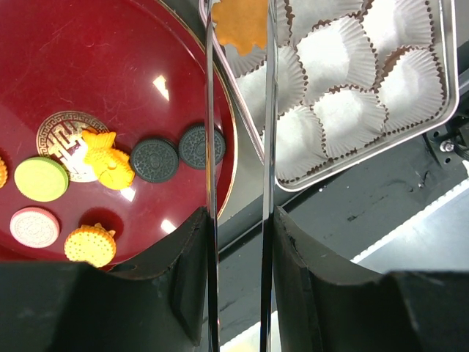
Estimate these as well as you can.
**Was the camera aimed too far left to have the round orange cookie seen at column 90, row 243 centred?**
no

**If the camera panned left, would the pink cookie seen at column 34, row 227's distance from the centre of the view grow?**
no

